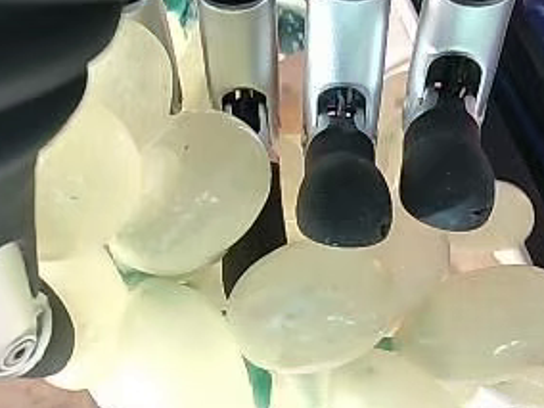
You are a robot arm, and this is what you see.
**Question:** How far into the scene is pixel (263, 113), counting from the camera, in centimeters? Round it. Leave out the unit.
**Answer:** 14

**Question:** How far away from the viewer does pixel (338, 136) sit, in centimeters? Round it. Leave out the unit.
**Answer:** 12

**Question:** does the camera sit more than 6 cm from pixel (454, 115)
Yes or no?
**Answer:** Yes

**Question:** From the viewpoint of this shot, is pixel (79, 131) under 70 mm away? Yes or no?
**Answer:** No

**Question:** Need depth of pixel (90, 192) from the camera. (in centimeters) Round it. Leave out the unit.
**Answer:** 10

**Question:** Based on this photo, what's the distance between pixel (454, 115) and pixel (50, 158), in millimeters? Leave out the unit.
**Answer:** 75

